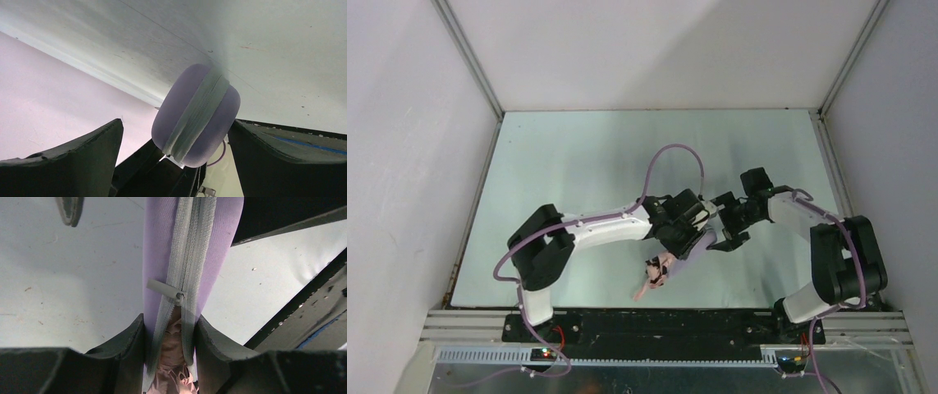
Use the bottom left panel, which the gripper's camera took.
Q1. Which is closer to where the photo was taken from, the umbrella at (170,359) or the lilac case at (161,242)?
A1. The lilac case

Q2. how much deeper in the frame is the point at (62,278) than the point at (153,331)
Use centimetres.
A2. 6.1 cm

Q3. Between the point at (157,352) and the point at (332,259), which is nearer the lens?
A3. The point at (157,352)

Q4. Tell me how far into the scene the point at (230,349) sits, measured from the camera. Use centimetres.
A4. 7.5 cm

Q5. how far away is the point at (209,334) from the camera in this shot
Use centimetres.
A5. 9.5 cm

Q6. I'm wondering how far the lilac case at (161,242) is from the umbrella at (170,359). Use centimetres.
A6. 7.0 cm

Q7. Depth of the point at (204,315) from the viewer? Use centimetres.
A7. 20.8 cm

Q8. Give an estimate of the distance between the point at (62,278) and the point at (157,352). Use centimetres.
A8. 12.4 cm

